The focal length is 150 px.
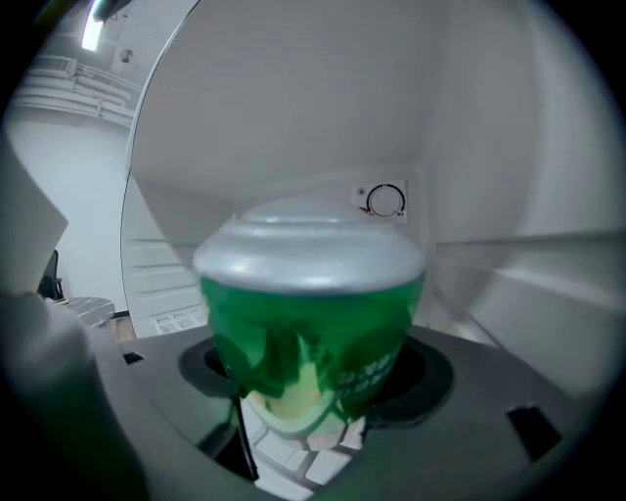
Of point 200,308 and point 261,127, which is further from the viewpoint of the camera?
point 200,308

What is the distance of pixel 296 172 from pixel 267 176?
0.048 metres

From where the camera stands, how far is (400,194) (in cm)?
15.0

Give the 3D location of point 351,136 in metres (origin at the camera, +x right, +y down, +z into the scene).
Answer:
(0.037, -0.109, 0.123)

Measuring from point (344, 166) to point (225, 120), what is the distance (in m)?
0.140

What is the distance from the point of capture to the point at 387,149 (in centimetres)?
13.1

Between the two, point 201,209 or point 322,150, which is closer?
point 322,150

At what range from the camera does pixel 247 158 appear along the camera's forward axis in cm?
15.7

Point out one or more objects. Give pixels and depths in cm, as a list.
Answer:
- round dial [383, 201]: 15.8 cm

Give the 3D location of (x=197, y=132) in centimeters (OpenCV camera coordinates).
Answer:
(-11.3, -11.1, 9.8)

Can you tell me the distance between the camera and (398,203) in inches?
5.92

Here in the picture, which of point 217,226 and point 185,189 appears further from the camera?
point 217,226

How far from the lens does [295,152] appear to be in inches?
6.05

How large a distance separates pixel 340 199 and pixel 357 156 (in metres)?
0.056

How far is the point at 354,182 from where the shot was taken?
0.573 feet

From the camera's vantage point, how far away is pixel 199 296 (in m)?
0.228

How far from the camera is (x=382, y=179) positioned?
159 mm

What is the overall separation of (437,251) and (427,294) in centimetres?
4.3
